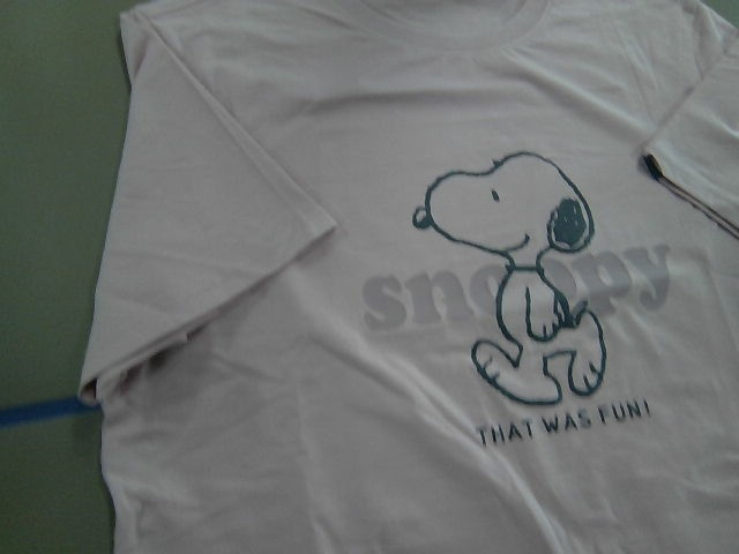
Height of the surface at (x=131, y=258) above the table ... 0.0 centimetres
